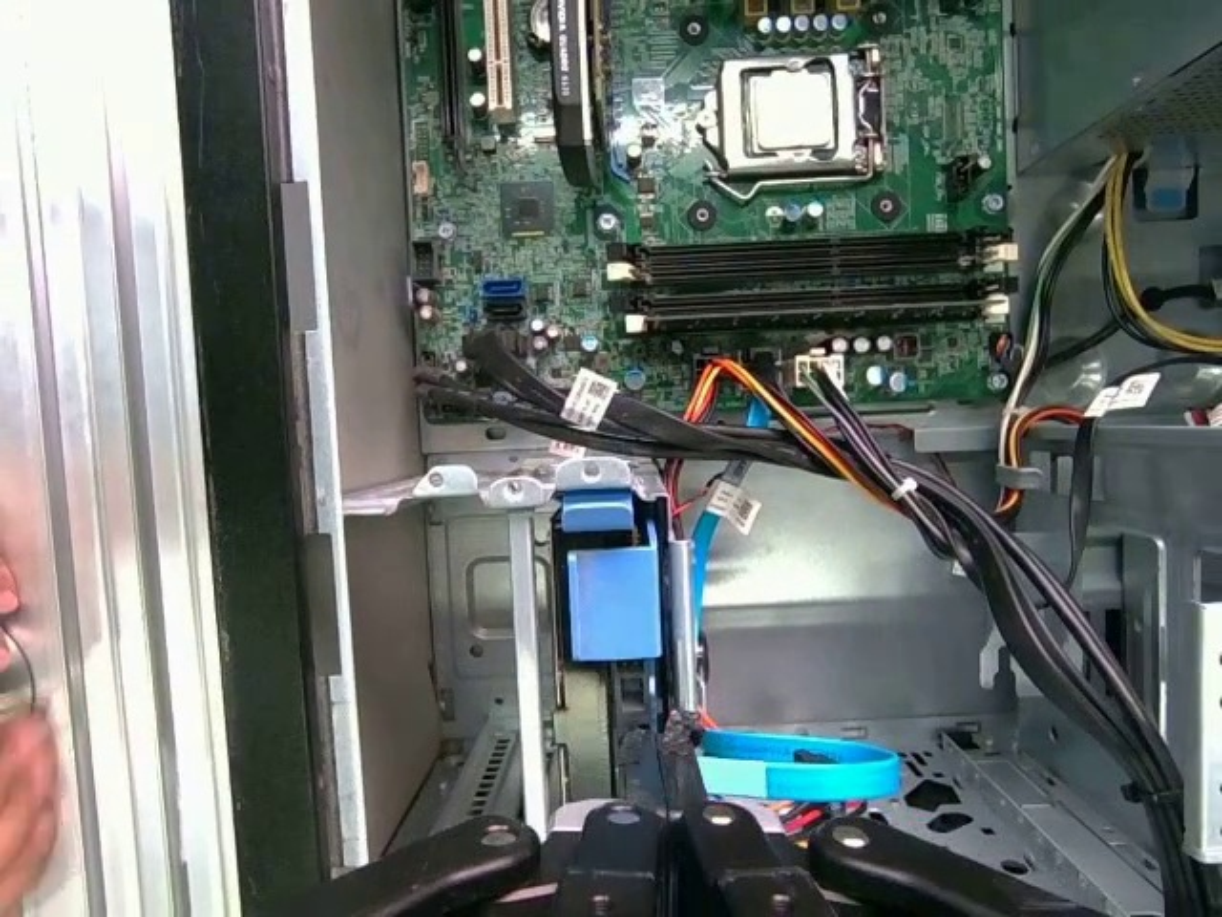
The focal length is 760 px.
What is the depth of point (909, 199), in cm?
30.6
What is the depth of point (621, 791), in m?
0.184
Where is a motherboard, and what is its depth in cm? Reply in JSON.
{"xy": [663, 186], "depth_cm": 30.8}
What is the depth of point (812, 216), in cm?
30.4
